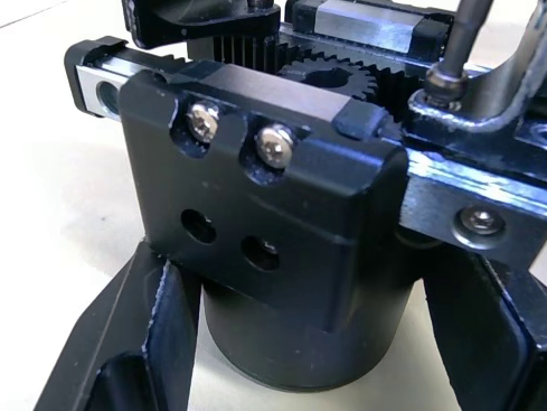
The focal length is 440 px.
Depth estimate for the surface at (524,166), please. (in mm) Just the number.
52
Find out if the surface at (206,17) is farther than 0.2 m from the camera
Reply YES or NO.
NO
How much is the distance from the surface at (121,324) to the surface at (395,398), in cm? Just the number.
6.2
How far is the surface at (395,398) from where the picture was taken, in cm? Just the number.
9.4
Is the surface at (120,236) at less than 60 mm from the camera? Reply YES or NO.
NO
